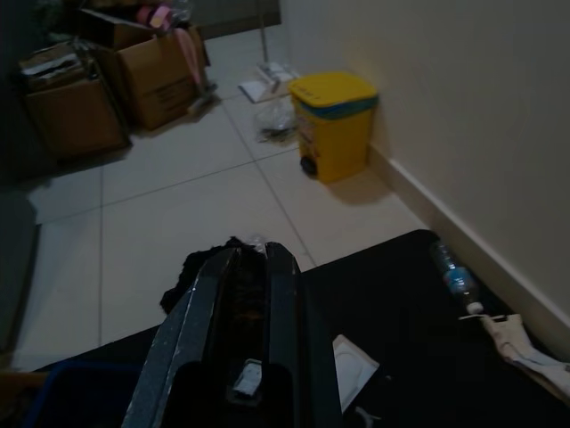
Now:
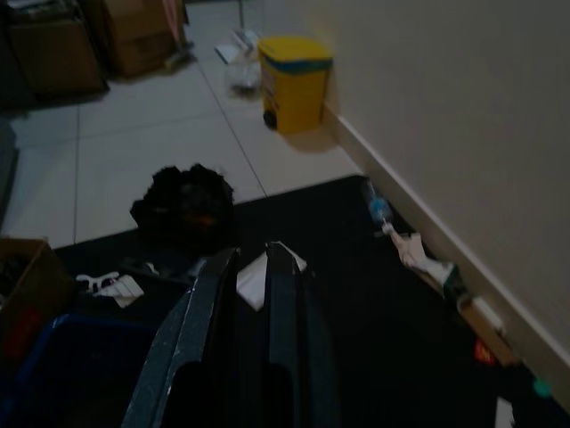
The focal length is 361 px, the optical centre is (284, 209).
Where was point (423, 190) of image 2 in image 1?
[518, 258]
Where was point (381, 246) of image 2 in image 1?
[469, 333]
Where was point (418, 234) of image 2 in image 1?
[517, 317]
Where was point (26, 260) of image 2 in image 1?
[36, 395]
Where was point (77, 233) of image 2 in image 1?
[100, 332]
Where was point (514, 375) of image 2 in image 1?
out of view
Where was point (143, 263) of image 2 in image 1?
hidden
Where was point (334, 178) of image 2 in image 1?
[393, 237]
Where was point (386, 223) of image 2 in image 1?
[471, 301]
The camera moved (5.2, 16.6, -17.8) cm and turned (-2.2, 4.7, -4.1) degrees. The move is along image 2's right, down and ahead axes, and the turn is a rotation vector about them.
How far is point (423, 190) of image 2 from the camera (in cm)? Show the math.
Match in image 1: (518, 258)
Lens distortion: small
With the camera's turn undone = (518, 258) rotated by (2.2, -4.7, 4.1) degrees = (474, 257)
Parallax in y = 257 - 190 = 67 px
Pixels from centre = 257 - 209 = 48 px
Depth = (focal length * move down - pixels from centre * move ahead) / parallax = (361 * 16.6 - 48 * (-17.8)) / 67 = (5992.6 - (-854.4)) / 67 = 6847 / 67 = 102.2 cm
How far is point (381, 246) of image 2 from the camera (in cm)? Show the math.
Match in image 1: (469, 333)
Lens distortion: small
With the camera's turn undone = (469, 333) rotated by (2.2, -4.7, 4.1) degrees = (423, 325)
Parallax in y = 325 - 246 = 79 px
Pixels from centre = 325 - 209 = 116 px
Depth = (focal length * move down - pixels from centre * move ahead) / parallax = (361 * 16.6 - 116 * (-17.8)) / 79 = (5992.6 - (-2064.8)) / 79 = 8057.4 / 79 = 102.0 cm
